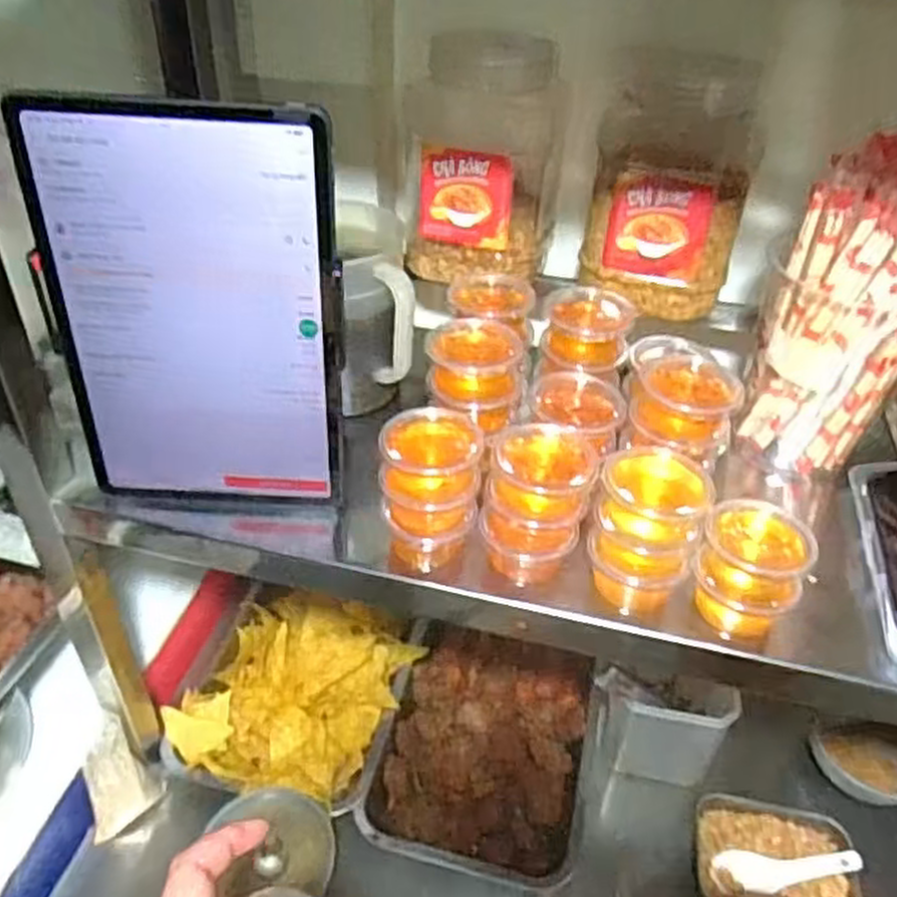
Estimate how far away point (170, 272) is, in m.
0.457
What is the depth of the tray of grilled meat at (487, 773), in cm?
78.9
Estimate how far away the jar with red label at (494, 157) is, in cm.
61.4
